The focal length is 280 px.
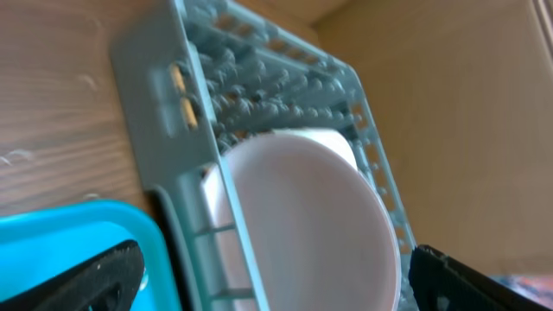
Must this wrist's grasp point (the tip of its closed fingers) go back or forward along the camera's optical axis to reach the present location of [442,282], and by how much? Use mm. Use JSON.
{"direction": "back", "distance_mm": 18}

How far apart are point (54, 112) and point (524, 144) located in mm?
812

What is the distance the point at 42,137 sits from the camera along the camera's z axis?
0.708 feet

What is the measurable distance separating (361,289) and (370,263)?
0.81 inches

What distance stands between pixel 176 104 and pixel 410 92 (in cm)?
65.1

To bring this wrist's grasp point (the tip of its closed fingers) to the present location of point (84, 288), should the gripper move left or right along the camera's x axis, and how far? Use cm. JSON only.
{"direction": "left", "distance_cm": 4.6}

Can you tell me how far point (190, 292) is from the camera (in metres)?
0.24

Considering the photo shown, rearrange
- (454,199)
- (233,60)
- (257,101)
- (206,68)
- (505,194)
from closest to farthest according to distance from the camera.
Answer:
(206,68)
(233,60)
(257,101)
(505,194)
(454,199)

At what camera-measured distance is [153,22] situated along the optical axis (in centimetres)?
24.1

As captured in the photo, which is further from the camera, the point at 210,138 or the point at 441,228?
the point at 441,228

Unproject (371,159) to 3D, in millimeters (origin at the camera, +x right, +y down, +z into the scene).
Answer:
(209, 6, 627)

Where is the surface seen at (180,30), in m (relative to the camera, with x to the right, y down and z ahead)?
(-0.079, -0.103, 0.227)

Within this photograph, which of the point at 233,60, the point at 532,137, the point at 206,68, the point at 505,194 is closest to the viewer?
the point at 206,68

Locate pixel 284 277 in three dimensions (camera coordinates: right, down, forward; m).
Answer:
(0.006, 0.103, 0.237)

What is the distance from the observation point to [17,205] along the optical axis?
19.3 centimetres

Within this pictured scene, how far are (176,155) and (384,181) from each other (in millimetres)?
496

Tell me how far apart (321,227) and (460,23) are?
0.66m

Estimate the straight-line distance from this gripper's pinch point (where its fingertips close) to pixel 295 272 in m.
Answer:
0.15

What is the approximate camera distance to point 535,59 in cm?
57.2

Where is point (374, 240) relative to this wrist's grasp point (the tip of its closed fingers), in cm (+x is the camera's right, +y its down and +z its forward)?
(7.0, 2.6, 10.4)

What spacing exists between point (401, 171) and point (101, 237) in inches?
28.14

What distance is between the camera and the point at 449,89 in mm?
664

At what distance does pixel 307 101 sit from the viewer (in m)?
0.54

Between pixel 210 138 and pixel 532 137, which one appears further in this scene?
pixel 532 137

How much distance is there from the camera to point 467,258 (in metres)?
0.70

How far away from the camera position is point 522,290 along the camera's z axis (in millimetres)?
648

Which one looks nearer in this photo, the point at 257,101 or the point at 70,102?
the point at 70,102
